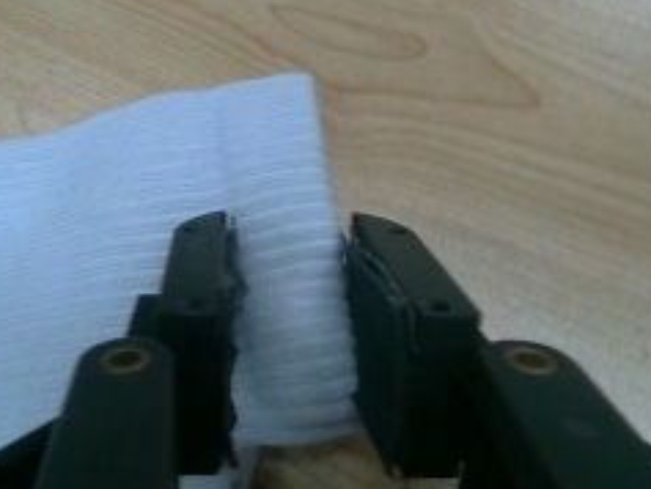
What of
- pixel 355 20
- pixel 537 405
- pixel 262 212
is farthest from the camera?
pixel 355 20

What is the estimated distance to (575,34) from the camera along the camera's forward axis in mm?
136

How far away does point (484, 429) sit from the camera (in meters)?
0.07

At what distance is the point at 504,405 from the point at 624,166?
0.263 ft

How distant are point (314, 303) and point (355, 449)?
0.03 m

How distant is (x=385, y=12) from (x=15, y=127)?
3.50 inches

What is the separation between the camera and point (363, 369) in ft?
0.28

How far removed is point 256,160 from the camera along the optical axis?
0.10 meters

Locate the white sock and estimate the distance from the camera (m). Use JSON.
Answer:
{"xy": [72, 262], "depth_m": 0.095}

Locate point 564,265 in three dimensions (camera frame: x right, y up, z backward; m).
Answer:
(0.044, -0.004, -0.120)

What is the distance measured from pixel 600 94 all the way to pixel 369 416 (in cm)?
8.8

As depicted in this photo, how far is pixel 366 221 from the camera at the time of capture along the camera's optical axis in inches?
3.65

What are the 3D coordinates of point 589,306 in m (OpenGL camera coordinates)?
(0.047, -0.011, -0.118)

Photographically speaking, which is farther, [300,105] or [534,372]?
[300,105]

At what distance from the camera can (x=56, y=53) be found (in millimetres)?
134

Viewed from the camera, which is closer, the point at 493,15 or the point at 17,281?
the point at 17,281

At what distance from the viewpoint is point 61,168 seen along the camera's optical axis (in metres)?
0.10

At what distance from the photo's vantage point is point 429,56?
13.4 cm
